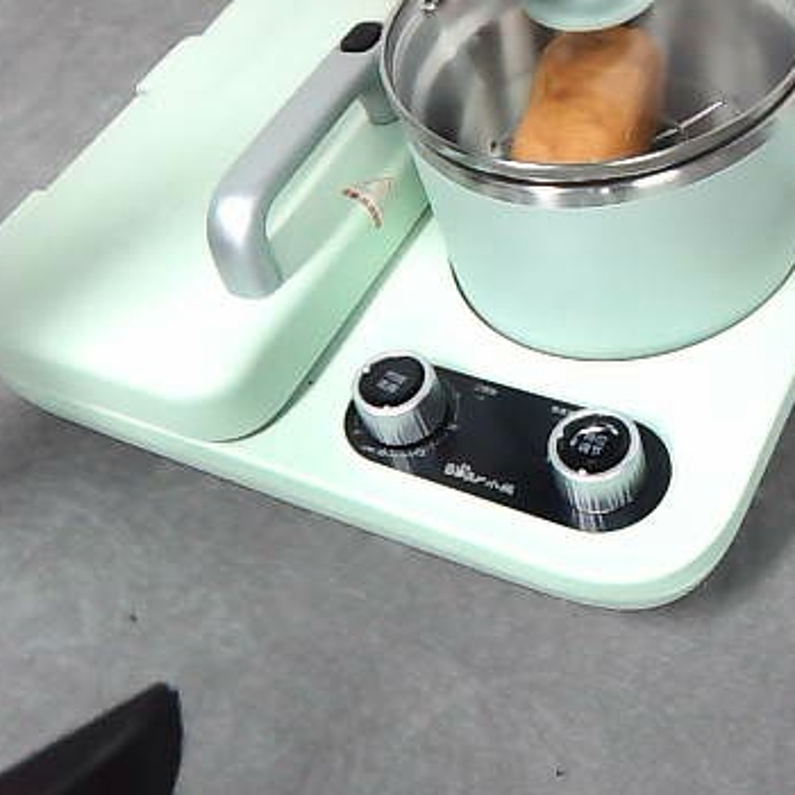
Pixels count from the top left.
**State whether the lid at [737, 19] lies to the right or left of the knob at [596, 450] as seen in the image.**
Right.

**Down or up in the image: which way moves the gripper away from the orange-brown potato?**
Down.

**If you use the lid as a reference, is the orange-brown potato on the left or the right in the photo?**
Left.

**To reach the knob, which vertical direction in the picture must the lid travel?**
Down.

